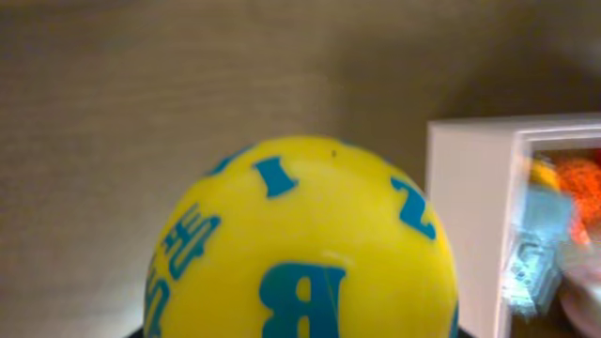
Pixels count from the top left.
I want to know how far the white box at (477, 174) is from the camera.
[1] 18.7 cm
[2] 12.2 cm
[1] 18.7 cm
